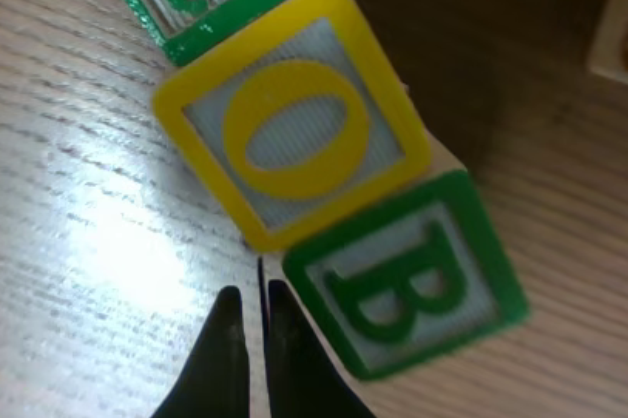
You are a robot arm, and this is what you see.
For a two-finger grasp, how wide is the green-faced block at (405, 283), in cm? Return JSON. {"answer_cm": 2.9}
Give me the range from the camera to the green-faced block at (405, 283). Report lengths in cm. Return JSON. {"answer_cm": 7.5}
